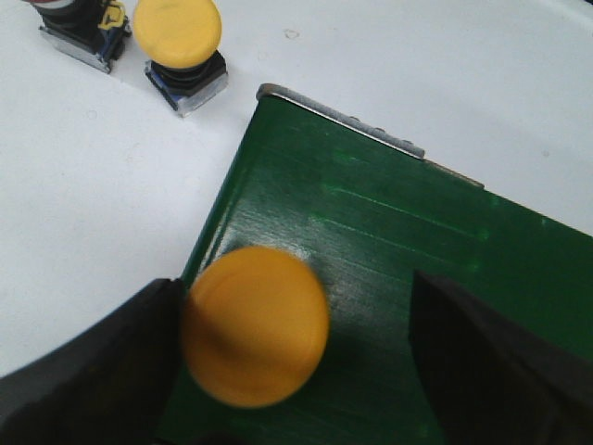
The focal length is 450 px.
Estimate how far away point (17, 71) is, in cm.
25.9
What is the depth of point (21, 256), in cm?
24.7
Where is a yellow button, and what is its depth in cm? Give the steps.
Location: (178, 32)
Edges: (134, 34), (220, 34)
Size in the image = 220 - 134 = 86 px
Physical size ≈ 3.7 cm
Depth = focal length · physical size / size in the image = 450 · 3.7 / 86 = 19.4 cm
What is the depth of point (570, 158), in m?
0.303
